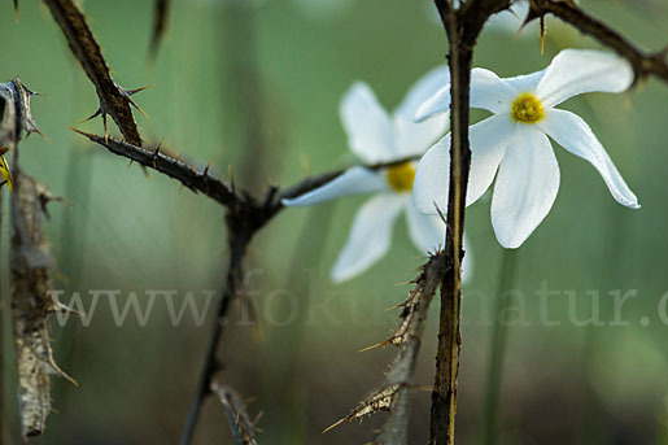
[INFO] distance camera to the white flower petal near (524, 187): 12.8 centimeters
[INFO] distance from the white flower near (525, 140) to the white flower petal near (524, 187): 0.6 centimeters
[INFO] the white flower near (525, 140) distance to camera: 12.9 centimeters
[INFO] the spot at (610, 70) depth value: 12.2 centimeters
